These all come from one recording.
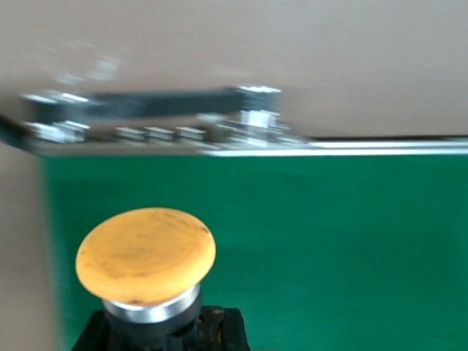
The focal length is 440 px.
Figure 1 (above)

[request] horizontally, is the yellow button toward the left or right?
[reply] left
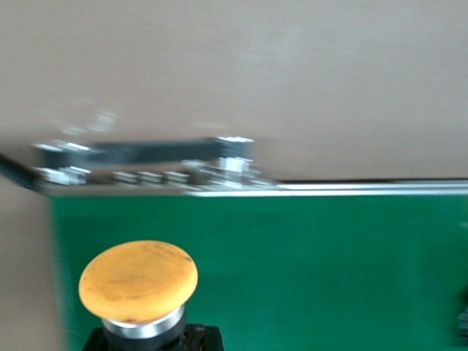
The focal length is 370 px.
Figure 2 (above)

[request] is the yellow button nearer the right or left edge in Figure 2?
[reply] left
